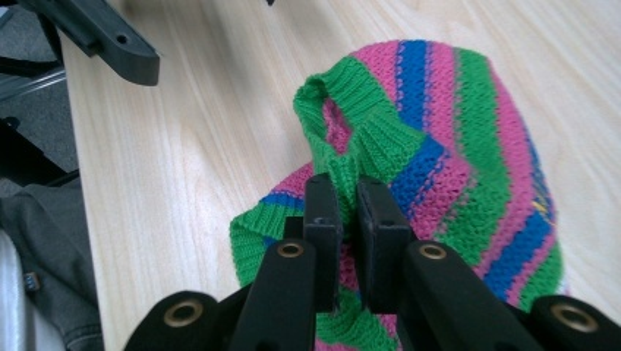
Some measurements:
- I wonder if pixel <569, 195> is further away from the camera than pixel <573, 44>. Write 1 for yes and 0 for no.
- 0
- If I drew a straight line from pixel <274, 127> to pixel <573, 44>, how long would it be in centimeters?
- That's roughly 18.4 centimetres.
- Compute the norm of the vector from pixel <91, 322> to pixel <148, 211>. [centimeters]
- My estimate is 14.4 centimetres.
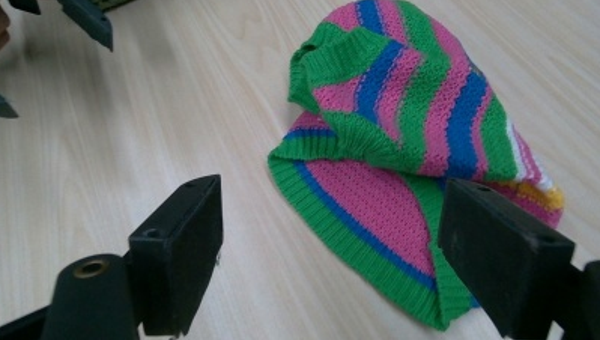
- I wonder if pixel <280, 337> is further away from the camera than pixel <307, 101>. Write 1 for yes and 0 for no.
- 0
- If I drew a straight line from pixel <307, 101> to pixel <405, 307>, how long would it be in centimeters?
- That's roughly 13.7 centimetres.
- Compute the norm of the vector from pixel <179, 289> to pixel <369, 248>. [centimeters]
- My estimate is 14.4 centimetres.
